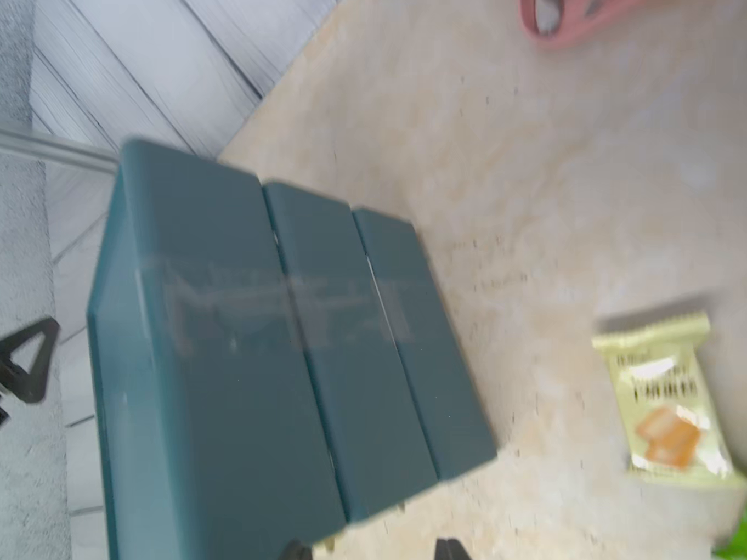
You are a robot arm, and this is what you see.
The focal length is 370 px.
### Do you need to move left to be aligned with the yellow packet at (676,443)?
no

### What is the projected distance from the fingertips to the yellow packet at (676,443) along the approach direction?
3.5 in in the pointing direction.

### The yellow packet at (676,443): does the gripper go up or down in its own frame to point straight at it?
You'd move down.

